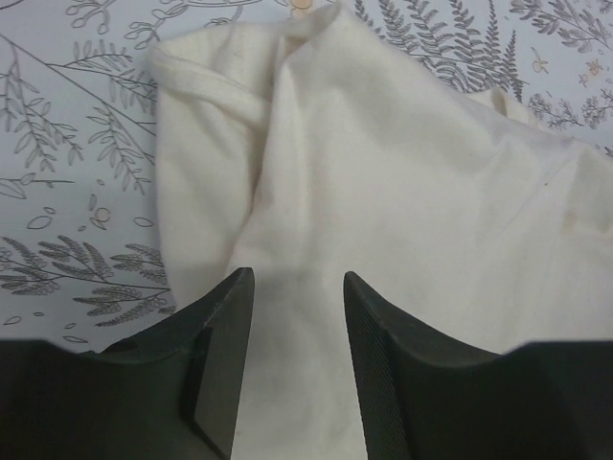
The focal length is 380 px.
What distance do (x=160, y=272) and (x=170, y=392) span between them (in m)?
0.119

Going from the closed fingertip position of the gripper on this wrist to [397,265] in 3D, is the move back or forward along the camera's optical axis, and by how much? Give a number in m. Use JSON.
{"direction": "forward", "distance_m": 0.033}

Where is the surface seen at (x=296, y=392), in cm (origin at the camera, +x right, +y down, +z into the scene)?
(-0.1, 6.8, 16.2)

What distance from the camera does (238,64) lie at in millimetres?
172

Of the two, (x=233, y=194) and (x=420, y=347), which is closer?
(x=420, y=347)

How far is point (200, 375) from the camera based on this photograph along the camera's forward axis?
75 mm

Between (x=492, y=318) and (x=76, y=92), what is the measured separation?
0.762 feet

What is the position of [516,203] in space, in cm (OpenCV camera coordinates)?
(12.4, -1.7, 21.3)

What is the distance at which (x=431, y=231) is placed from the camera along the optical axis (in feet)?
0.632

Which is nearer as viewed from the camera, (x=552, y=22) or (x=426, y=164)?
(x=426, y=164)

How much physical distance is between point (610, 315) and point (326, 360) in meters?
0.201

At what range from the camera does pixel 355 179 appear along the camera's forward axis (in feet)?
0.570

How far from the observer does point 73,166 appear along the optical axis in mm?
157

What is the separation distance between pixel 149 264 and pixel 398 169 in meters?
0.125

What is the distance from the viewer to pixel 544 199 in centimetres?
22.3

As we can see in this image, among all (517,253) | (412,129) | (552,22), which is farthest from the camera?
(552,22)

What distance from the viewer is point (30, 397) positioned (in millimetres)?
33

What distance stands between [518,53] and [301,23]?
178 millimetres

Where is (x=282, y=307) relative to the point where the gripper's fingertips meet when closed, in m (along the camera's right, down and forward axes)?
(-0.006, 0.014, 0.014)

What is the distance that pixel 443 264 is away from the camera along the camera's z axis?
7.67 inches

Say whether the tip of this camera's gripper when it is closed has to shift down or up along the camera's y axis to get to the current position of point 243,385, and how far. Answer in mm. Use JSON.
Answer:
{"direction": "down", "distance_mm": 45}

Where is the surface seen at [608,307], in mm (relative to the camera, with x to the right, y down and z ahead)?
(199, 47, 239)

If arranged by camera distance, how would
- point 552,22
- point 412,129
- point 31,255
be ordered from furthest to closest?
1. point 552,22
2. point 412,129
3. point 31,255

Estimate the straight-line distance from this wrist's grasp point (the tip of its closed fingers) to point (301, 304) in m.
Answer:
0.022

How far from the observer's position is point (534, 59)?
26.1 centimetres

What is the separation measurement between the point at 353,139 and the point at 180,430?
13.8cm

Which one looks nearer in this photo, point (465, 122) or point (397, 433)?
point (397, 433)
